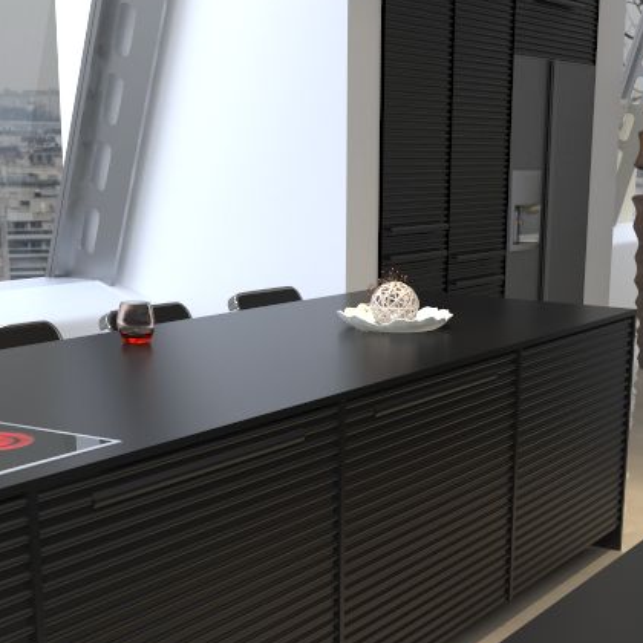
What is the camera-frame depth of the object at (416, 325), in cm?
402.3
